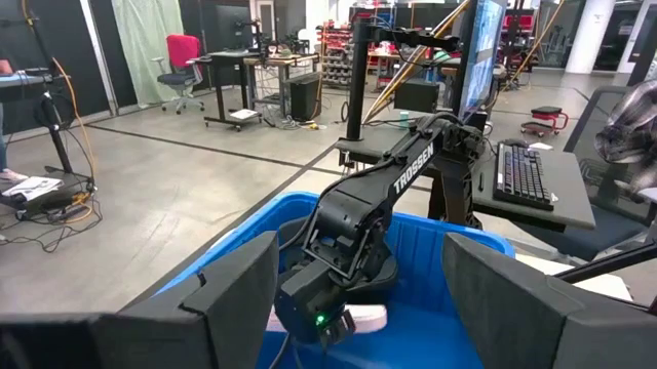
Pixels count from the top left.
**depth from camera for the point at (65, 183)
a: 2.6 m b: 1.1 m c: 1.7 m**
a

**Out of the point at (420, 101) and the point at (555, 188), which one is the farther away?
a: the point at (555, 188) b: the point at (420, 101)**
b

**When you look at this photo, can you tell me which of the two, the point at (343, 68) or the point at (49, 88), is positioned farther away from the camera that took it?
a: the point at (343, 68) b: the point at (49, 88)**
a

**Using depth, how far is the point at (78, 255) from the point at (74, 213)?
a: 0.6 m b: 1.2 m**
a

